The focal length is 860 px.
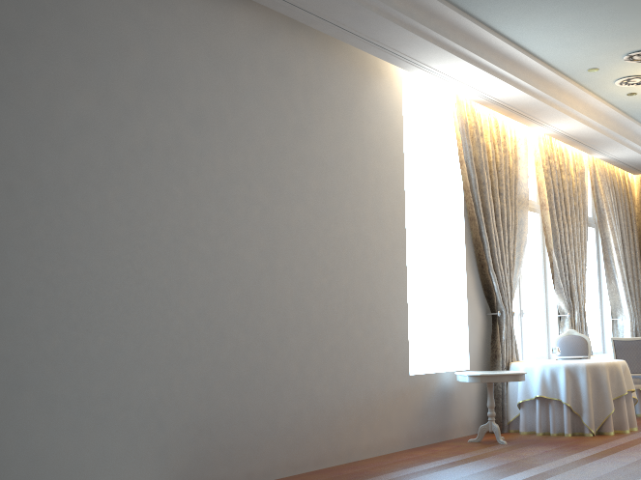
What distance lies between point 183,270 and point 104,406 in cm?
120

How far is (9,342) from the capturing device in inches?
219

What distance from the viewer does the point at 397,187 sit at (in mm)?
9350

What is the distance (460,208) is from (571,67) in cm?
216

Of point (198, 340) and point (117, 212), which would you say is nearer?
point (117, 212)

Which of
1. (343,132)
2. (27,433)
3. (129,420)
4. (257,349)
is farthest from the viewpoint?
(343,132)

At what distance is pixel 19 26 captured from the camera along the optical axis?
19.0 feet

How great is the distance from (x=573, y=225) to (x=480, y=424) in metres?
4.02

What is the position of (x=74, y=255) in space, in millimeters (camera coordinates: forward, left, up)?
(5994, 1668, -102)

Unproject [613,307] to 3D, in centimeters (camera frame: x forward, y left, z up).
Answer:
(1446, -503, -117)

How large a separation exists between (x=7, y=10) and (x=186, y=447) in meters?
3.38

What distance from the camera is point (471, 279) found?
34.6 ft

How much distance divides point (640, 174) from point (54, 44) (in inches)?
482

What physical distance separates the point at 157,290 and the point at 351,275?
251cm

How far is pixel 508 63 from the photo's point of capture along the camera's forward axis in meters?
9.50

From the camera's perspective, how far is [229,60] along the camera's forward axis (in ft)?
24.2

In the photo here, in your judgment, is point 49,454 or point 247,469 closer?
point 49,454

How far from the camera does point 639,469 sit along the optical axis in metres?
7.29

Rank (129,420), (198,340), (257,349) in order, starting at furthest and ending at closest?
(257,349) > (198,340) > (129,420)

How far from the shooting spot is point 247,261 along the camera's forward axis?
735 cm

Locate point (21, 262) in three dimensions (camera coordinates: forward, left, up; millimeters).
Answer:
(5673, 1912, -139)

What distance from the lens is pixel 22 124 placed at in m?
5.75

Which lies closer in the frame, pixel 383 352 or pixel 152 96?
pixel 152 96
